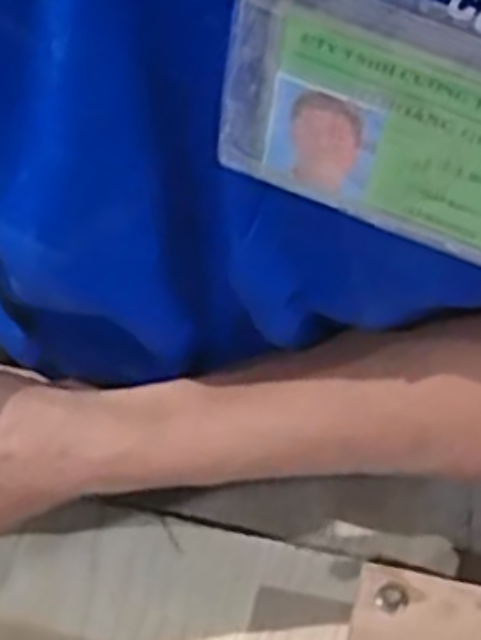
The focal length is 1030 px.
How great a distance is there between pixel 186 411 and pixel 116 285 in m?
0.063

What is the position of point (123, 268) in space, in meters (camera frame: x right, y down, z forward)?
(-0.041, -0.018, 0.364)

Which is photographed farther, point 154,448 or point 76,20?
point 154,448

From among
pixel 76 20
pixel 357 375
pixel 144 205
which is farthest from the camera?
pixel 357 375

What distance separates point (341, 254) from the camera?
328 mm

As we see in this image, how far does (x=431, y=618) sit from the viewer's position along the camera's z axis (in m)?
0.424

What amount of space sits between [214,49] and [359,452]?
0.179 meters

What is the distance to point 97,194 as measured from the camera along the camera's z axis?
33.3 cm

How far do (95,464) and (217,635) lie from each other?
139mm

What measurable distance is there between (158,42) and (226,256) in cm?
8.8

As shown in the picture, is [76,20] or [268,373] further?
[268,373]

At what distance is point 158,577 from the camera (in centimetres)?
51.3

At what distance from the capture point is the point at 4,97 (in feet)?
1.066

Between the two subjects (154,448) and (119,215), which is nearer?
(119,215)

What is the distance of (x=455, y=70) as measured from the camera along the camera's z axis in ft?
0.806

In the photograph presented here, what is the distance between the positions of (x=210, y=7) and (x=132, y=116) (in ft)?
0.162

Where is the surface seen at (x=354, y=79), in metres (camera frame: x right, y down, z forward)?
(0.028, -0.060, 0.260)

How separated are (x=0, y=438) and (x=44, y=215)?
97 mm

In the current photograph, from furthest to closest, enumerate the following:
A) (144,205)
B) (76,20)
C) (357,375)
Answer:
(357,375), (144,205), (76,20)

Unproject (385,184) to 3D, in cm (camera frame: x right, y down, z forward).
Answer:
(3.9, -3.6, 28.1)

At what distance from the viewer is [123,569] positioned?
1.691 feet

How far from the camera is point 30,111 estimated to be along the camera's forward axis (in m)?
0.322

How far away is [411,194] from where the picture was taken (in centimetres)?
28.0
